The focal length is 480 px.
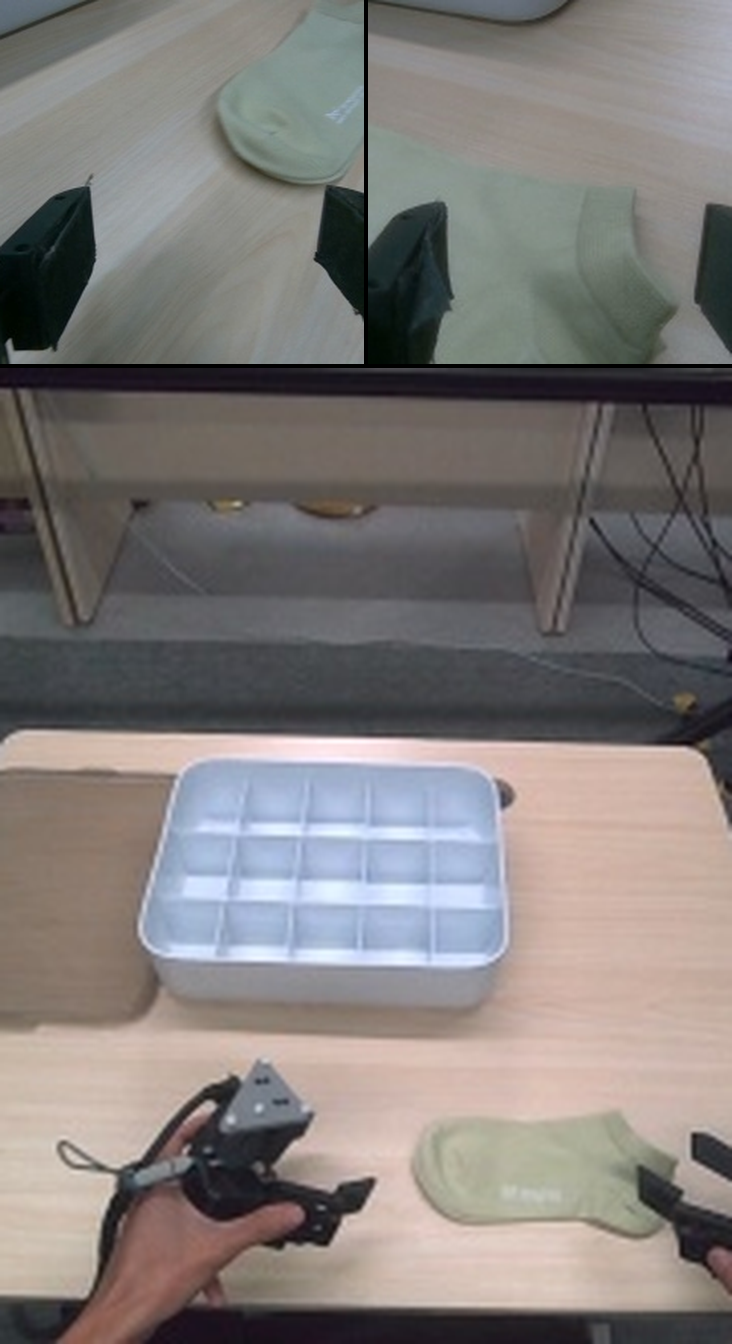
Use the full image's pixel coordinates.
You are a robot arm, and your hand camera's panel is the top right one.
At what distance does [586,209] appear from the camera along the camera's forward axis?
0.186m

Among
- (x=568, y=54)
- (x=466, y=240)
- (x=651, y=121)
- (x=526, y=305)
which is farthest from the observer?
(x=568, y=54)

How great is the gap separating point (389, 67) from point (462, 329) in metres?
0.179

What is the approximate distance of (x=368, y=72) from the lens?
11.05 inches

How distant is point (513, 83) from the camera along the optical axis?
0.253 metres

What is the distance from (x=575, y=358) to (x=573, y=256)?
3.8 cm

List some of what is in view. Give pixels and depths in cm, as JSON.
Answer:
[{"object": "sock", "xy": [482, 260], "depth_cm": 17.9}]

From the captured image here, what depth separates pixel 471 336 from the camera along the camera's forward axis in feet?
0.520

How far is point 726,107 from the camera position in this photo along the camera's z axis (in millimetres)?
219

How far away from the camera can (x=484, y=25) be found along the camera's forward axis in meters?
0.296

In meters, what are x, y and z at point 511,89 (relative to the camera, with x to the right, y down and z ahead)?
(-0.020, -0.047, 0.250)

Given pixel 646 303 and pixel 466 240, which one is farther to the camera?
pixel 466 240

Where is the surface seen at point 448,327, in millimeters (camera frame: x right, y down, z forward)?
(-35, 50, 161)

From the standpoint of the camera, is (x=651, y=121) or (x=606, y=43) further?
(x=606, y=43)

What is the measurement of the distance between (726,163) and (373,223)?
0.483ft

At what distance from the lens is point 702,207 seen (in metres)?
0.184

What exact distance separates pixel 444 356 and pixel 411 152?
0.349 feet

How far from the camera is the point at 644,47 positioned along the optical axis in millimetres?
258
